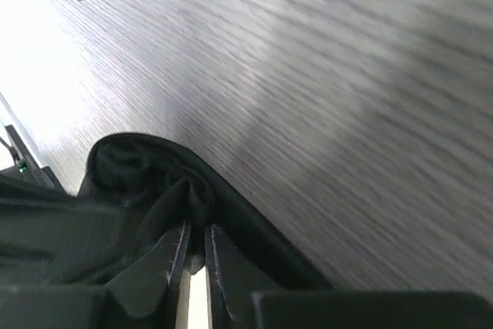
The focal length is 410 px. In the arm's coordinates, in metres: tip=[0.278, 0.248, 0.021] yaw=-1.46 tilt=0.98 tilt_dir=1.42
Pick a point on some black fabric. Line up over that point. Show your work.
Black fabric: pixel (145, 171)
Going straight down, the gripper lands at: (218, 216)
Gap right in the picture ≈ -0.020 m
Gap up in the picture ≈ 0.016 m
Picture right, in the arm's axes = (cos(yaw), sin(yaw)) = (cos(-1.46), sin(-1.46)) = (0.111, -0.994)
Picture up, in the arm's axes = (-sin(yaw), cos(yaw)) = (0.994, 0.111)
Move = gap right * picture right + gap up * picture up = -0.020 * (0.111, -0.994) + 0.016 * (0.994, 0.111) = (0.014, 0.022) m
Target = tip + move = (0.278, 0.248) + (0.014, 0.022) = (0.292, 0.270) m
Distance to move = sqrt(0.014^2 + 0.022^2) = 0.026 m
Lined up before the move (within 0.02 m)? 0.026 >= 0.02, so no
